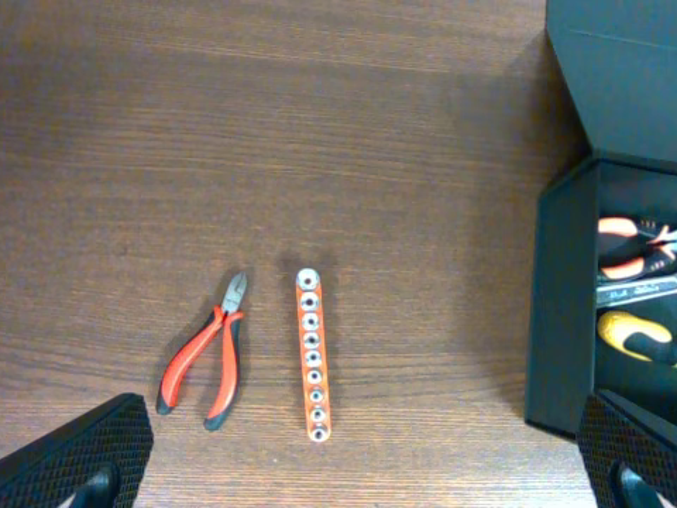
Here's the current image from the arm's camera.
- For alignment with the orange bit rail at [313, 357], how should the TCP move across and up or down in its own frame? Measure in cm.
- It's 3.8 cm to the left and 13.6 cm down in the gripper's frame.
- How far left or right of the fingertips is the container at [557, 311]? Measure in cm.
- Something like 13.4 cm to the right.
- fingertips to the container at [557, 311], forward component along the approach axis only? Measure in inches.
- About 7.9 in along the axis.
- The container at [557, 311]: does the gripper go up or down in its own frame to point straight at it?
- In the end effector's frame, the vertical direction toward the container at [557, 311] is down.
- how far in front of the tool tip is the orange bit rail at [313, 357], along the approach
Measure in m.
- 0.189 m in the pointing direction.
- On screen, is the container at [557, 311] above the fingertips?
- Yes.
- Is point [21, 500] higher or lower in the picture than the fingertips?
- In the picture, point [21, 500] appears lower than the fingertips.
